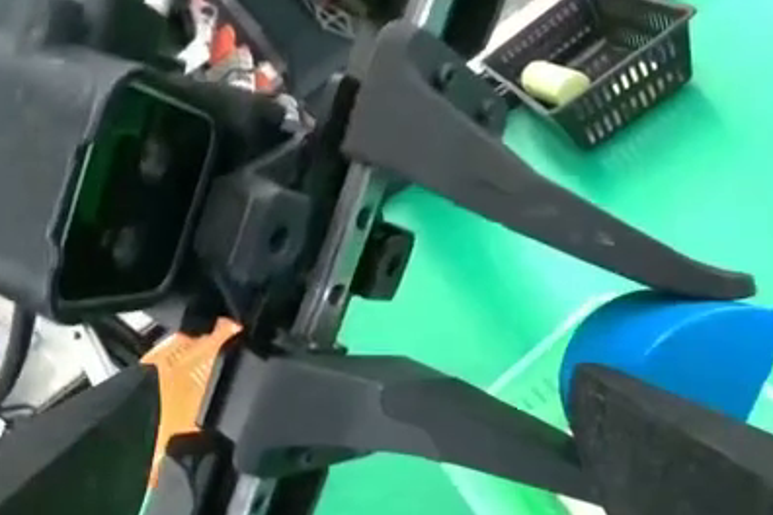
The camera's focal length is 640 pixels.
**Relative to where the hand is now, is the blue block near (695, 346) left or right?
Options: left | right**
right

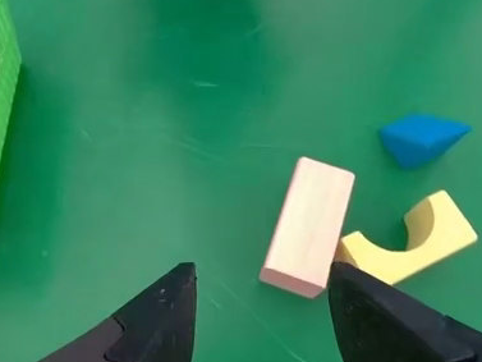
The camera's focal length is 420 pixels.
**Relative to where the hand is now, is the yellow arch near (440, 229) left or right?
Options: left | right**
right

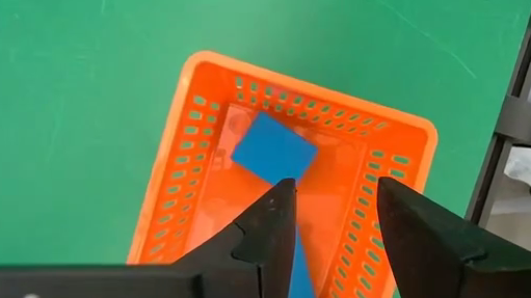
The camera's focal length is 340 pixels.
**Relative to where the hand is now, is the small blue block near (272, 153) left or right?
Options: right | left**
left

